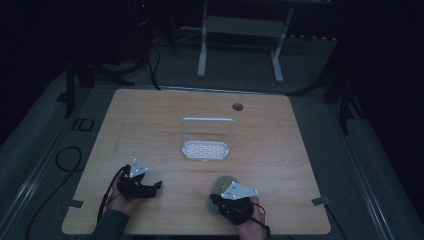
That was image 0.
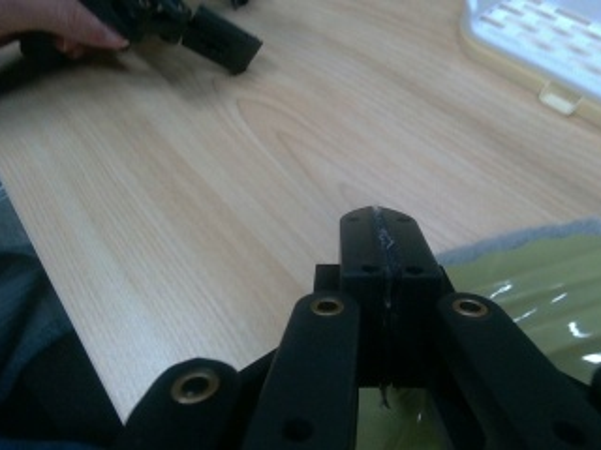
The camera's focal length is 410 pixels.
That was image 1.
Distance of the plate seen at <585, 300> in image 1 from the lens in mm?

approx. 118 millimetres

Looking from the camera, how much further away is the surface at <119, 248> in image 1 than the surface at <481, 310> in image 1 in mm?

approx. 118 millimetres

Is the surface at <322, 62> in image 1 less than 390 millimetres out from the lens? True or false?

true

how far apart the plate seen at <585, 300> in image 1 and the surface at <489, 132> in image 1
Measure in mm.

approx. 107 millimetres

